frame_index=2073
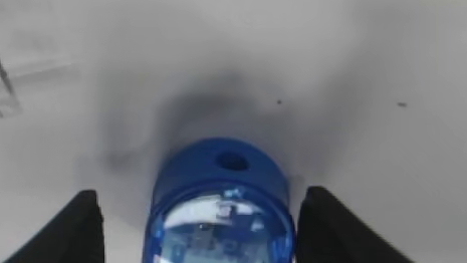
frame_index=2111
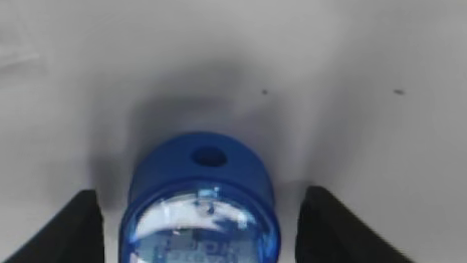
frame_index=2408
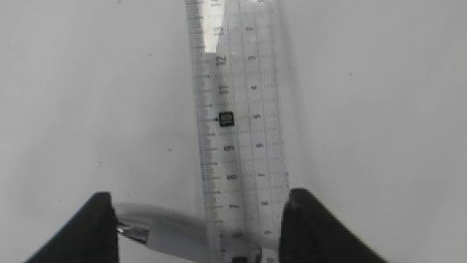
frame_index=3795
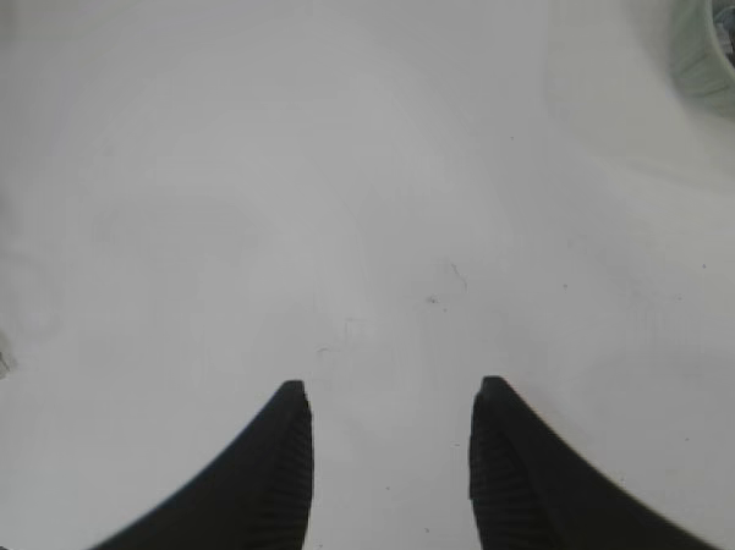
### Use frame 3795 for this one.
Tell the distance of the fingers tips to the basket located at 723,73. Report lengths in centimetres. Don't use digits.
fifteen centimetres

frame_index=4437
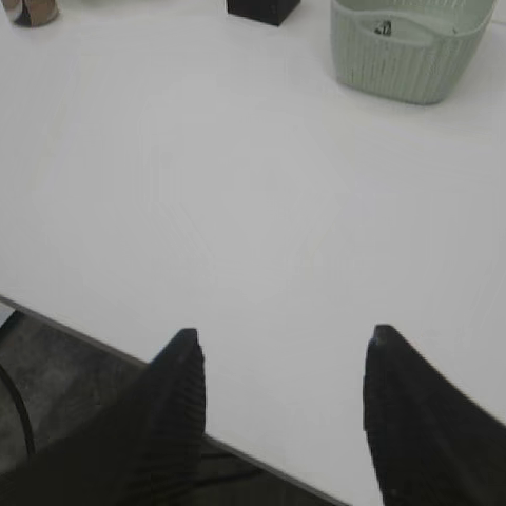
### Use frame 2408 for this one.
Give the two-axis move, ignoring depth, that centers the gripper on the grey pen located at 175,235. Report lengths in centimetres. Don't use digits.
left by one centimetre, down by four centimetres

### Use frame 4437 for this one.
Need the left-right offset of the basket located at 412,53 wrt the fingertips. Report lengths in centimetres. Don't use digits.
right by thirteen centimetres

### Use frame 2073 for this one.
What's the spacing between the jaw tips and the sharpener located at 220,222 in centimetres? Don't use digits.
one centimetre

